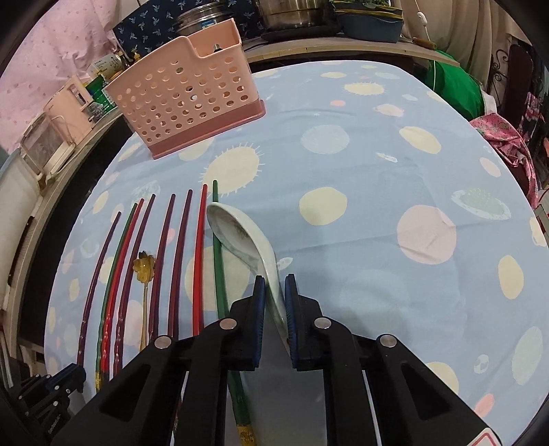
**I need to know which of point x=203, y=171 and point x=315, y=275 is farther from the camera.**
point x=203, y=171

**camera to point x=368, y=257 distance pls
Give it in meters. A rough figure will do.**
about 0.12 m

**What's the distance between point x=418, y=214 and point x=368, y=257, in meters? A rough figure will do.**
about 0.05 m

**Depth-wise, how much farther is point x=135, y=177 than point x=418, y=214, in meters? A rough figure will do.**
about 0.14 m

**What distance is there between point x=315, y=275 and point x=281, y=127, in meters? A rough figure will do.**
about 0.17 m

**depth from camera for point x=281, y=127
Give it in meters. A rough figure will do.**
about 0.22 m

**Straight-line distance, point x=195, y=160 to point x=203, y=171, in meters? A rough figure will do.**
about 0.03 m

